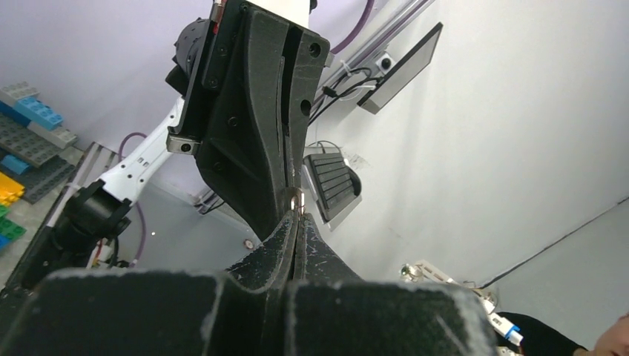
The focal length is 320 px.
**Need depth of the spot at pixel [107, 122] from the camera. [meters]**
0.723 m or so.

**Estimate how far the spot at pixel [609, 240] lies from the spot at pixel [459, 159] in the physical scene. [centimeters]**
97.7 cm or so.

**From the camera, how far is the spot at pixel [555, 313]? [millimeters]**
The camera is 1529 mm from the spot at pixel [555, 313].

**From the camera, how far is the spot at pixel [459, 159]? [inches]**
It's roughly 50.1 in from the lens.

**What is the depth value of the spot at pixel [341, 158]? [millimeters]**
Roughly 954 mm from the viewpoint.

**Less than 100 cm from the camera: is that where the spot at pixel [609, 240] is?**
No.

